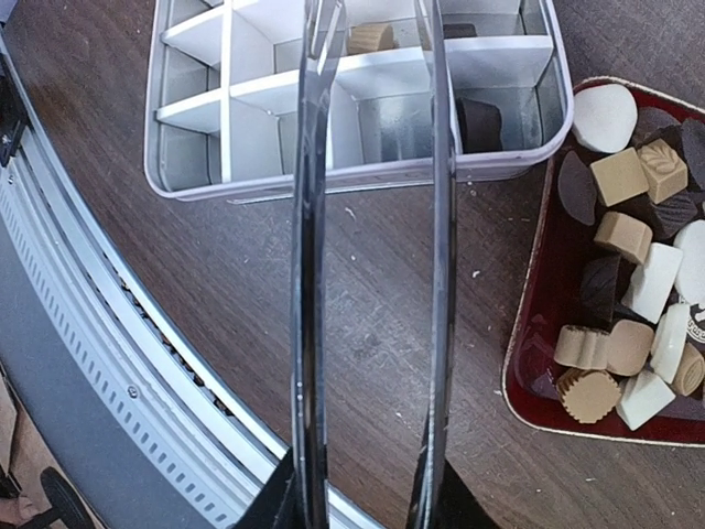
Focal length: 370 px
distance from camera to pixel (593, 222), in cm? 14.3 centimetres.
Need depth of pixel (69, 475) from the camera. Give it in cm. 30.6 centimetres.
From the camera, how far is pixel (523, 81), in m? 0.145 metres.
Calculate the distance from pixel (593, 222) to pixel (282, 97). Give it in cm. 14.9 centimetres.
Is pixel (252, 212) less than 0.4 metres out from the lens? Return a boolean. True
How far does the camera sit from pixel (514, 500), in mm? 179 millimetres.
